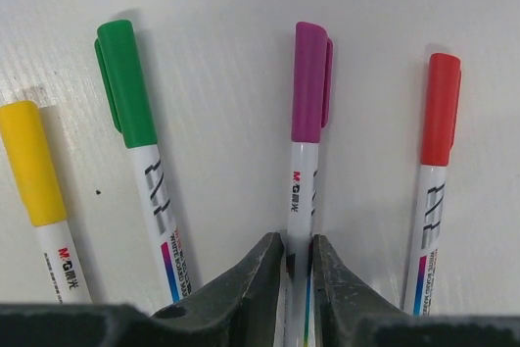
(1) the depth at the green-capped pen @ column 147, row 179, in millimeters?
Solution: 137 millimeters.
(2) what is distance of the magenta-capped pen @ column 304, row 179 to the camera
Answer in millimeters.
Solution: 142 millimeters.
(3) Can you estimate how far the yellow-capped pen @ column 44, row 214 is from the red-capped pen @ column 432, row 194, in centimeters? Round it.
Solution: 14 centimeters.
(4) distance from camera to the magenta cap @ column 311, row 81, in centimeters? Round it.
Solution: 14 centimeters.
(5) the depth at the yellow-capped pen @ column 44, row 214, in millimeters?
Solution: 132 millimeters.
